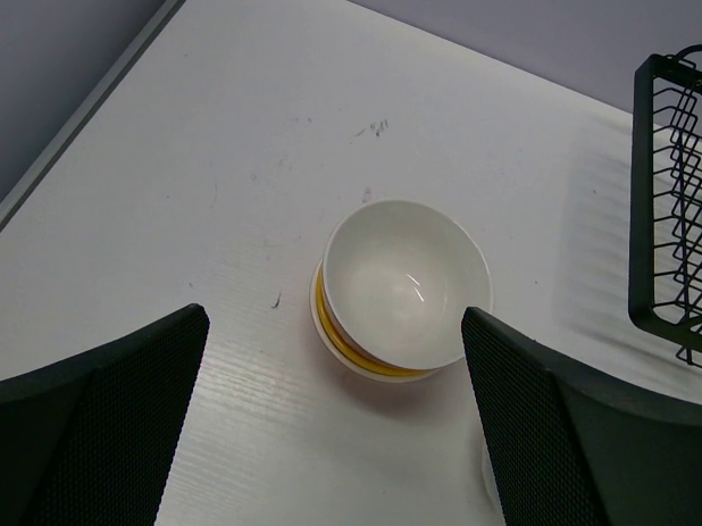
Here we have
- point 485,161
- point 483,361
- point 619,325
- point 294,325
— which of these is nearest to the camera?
point 483,361

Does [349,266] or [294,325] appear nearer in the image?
[349,266]

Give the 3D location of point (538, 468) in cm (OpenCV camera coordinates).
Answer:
(3.8, 4.1, 8.9)

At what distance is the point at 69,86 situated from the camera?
421 millimetres

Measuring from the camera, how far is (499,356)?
112mm

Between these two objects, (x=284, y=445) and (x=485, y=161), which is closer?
(x=284, y=445)

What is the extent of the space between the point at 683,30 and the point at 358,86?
338 mm

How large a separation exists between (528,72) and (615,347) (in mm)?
339

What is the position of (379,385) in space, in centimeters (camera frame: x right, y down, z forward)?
(2.3, 9.6, 35.0)

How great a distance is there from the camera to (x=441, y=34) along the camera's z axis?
0.534 metres

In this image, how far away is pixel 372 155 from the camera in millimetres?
442

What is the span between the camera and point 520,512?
9.8 cm

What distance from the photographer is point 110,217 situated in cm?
36.7

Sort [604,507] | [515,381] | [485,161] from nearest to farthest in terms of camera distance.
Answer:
1. [604,507]
2. [515,381]
3. [485,161]

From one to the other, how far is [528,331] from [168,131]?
0.376 meters

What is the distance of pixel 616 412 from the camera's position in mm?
64

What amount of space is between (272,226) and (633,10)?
0.428 metres

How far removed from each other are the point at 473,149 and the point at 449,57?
134mm

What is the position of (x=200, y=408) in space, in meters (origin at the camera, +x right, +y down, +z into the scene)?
(-0.109, 0.105, 0.320)

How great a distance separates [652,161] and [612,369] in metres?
0.183

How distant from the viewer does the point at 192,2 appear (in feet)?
1.597

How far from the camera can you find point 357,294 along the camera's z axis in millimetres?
322

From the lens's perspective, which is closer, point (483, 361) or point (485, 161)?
point (483, 361)
